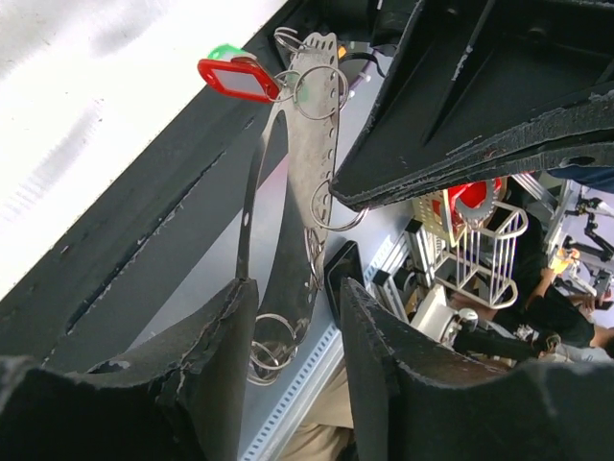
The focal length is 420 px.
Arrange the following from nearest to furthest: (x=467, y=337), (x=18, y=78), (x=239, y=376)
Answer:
(x=239, y=376) → (x=18, y=78) → (x=467, y=337)

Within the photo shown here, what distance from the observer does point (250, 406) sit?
23.97 inches

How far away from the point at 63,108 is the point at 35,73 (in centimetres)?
2.7

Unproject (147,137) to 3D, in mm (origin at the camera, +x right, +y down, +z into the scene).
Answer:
(-132, -77, 343)

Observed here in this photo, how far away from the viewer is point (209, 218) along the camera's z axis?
0.43 m

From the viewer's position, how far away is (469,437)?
0.144 ft

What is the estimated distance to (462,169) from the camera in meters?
0.14

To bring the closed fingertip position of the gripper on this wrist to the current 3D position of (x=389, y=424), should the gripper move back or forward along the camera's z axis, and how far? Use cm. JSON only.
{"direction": "back", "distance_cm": 8.2}

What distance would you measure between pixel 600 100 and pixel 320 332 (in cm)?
63.4

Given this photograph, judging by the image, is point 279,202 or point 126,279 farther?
point 279,202

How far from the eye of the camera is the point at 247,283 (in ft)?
0.43

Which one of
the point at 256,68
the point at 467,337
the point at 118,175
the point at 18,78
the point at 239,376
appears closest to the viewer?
the point at 239,376

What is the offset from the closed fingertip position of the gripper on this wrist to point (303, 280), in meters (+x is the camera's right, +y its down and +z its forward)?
(0.002, 0.001, 0.020)

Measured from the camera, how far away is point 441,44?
0.500 feet

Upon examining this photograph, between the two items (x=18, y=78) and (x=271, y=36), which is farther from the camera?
(x=271, y=36)

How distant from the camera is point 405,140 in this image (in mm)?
153

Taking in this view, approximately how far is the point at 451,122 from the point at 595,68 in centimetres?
4.3

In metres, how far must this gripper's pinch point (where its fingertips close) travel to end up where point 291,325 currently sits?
0.03

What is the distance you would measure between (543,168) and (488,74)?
0.123ft

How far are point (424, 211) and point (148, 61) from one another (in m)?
0.70

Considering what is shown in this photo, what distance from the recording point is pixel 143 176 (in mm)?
351

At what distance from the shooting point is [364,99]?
0.58 m

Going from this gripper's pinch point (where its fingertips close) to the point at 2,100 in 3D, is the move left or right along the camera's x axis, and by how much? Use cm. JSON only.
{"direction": "left", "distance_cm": 18.7}

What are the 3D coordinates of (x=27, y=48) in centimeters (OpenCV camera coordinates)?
(-17.6, -11.5, 25.8)

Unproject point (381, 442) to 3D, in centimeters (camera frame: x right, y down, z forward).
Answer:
(1.3, 3.7, 7.3)

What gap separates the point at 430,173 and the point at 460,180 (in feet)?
0.04

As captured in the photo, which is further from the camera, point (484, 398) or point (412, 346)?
point (412, 346)
